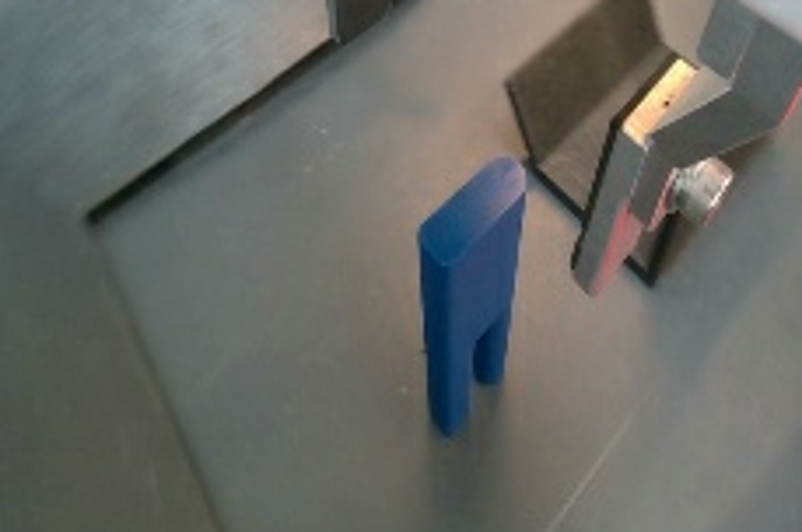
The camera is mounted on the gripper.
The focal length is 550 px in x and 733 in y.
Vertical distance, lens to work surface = 23.4 cm.
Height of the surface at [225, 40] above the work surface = 3.0 cm.
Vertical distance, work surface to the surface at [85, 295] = 2.0 cm.
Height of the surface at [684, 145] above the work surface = 16.3 cm.
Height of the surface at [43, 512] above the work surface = 5.2 cm.
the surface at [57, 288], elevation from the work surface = 2.9 cm.
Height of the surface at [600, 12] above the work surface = 3.5 cm.
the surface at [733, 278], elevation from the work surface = 0.0 cm.
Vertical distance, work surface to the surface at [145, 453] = 2.1 cm.
